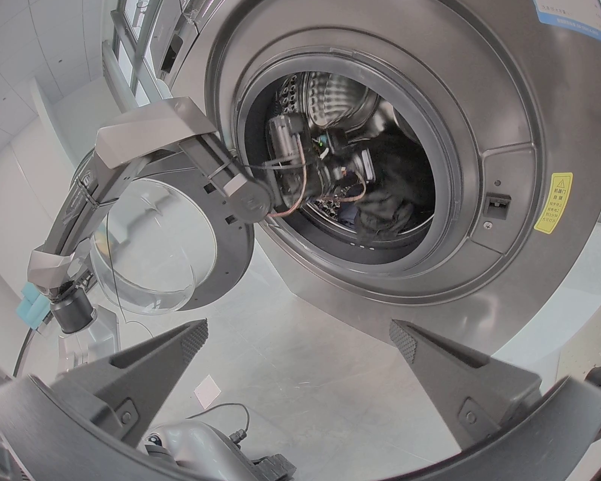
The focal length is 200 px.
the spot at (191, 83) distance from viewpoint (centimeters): 23.2
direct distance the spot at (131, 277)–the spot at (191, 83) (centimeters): 45.2
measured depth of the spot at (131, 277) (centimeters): 38.6
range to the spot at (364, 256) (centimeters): 32.6
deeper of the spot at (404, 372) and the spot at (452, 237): spot at (404, 372)
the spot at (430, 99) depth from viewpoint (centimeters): 10.4
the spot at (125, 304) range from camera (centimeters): 32.9
